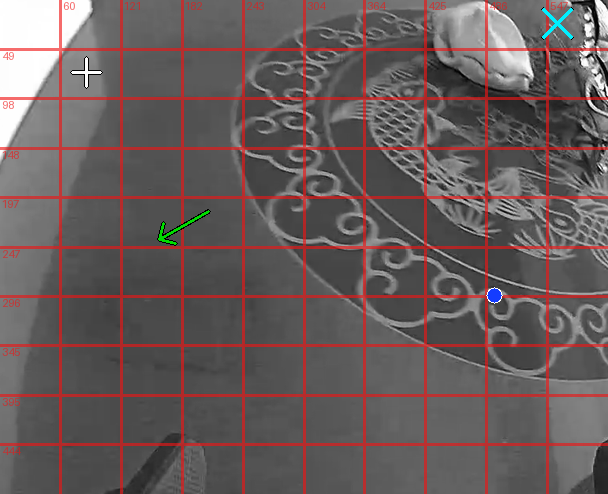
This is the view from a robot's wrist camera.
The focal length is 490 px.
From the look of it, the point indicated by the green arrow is 21.6cm from the camera.
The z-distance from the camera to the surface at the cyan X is 28.8cm.
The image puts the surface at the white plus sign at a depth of 28.4cm.
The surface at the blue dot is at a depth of 21.2cm.
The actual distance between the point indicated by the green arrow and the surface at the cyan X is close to 29.7cm.
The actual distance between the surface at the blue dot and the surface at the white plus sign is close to 28.1cm.
